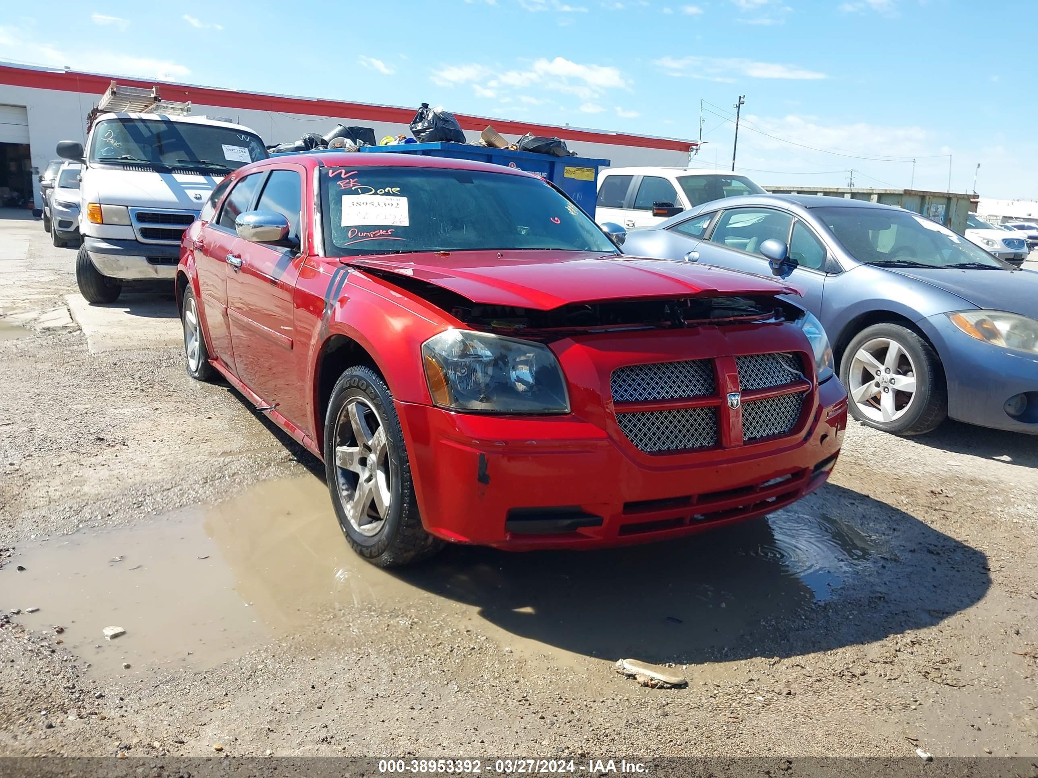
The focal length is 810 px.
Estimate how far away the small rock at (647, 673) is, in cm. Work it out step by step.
Endpoints: (615, 666), (686, 684)
Actual span ~ 22.8 cm
Span in the image = sqrt((686 - 615)**2 + (684 - 666)**2) = 73 px
Depth = focal length * actual span / span in the image = 810 * 22.8 / 73 = 253.0 cm
